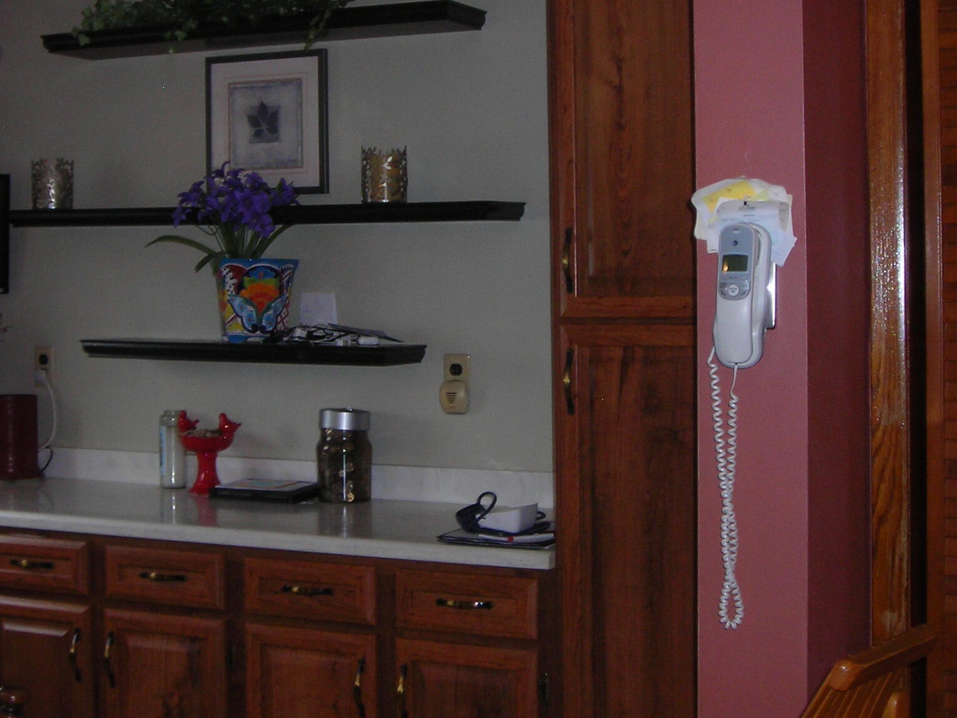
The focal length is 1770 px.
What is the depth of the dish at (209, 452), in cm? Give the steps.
Edge pixels: (195, 420), (195, 494)
Actual span ≈ 20.1 cm
Apparent span = 494 - 420 = 74 px
Distance = focal length × actual span / apparent span = 1770 × 20.1 / 74 = 480.8 cm
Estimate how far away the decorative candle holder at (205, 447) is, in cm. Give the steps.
Edge pixels: (194, 419), (194, 493)
Actual span ≈ 20.2 cm
Apparent span = 493 - 419 = 74 px
Distance = focal length × actual span / apparent span = 1770 × 20.2 / 74 = 483.2 cm
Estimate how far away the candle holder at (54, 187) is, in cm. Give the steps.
Edge pixels: (53, 158), (52, 210)
Actual span ≈ 14.9 cm
Apparent span = √((53 - 52)² + (210 - 158)²) = 52 px
Distance = focal length × actual span / apparent span = 1770 × 14.9 / 52 = 507.2 cm
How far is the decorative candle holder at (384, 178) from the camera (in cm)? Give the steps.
Edge pixels: (384, 149), (384, 202)
Actual span ≈ 13.7 cm
Apparent span = 202 - 149 = 53 px
Distance = focal length × actual span / apparent span = 1770 × 13.7 / 53 = 457.5 cm
